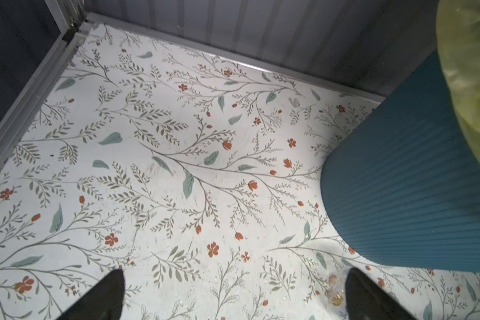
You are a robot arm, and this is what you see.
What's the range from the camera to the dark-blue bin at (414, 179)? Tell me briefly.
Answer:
The dark-blue bin at (414, 179) sits about 20.7 centimetres away.
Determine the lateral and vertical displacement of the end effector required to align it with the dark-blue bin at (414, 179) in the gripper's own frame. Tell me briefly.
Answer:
The gripper should go 17.0 centimetres right and 2.4 centimetres down.
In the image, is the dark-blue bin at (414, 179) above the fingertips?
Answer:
Yes.
